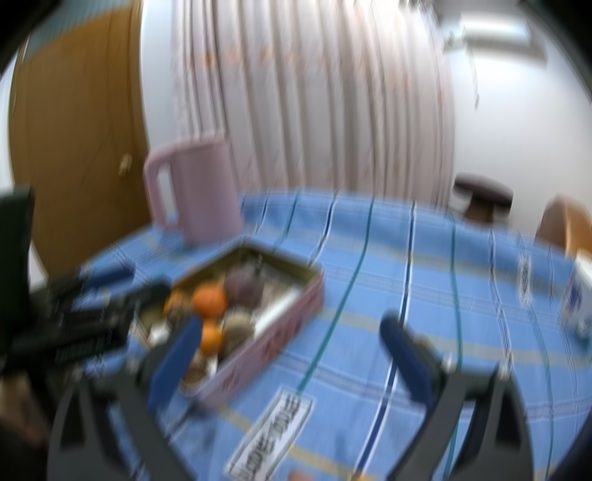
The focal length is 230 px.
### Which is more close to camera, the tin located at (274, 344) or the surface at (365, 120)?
The tin located at (274, 344)

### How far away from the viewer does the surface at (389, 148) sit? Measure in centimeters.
137.7 cm

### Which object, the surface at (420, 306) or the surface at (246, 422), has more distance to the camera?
The surface at (420, 306)

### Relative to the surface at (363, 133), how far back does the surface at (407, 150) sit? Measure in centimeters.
30.7 cm

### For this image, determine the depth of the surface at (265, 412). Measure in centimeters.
16.3 cm

